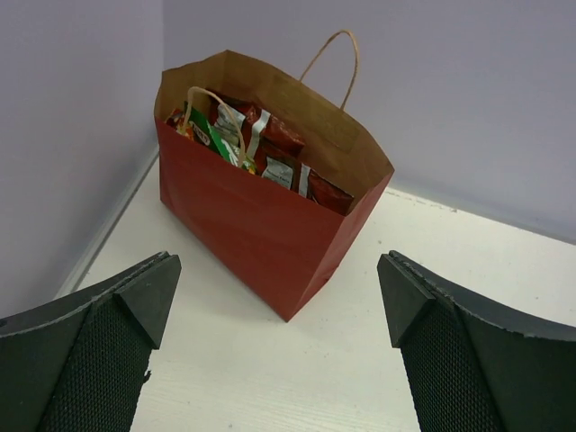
Q: what is distance of the surface at (528, 21) to the camera
Roughly is fine.
A: ~55 cm.
Q: Estimate the real-world distance between the surface at (407, 346) and the surface at (528, 21). Roughly is fine.
A: ~65 cm.
Q: Measure the surface at (433, 186) to the surface at (403, 109), straight line. Roughly is fine.
A: ~23 cm.
Q: What is the distance between the camera and the surface at (433, 186)? Roughly is fine.
A: ~83 cm.
Q: Estimate how far from the lens the surface at (362, 146) is. Roughly is fine.
A: ~47 cm.
Q: Order the surface at (140, 198) and the surface at (170, 146) by distance to the camera: which is closest?
A: The surface at (170, 146).
Q: Which one is closer to the lens, the surface at (403, 109) or the surface at (407, 346), in this image?
A: The surface at (407, 346).
Q: Find the distance between the surface at (140, 198) and the surface at (170, 146). Roughly is fine.
A: ~24 cm.
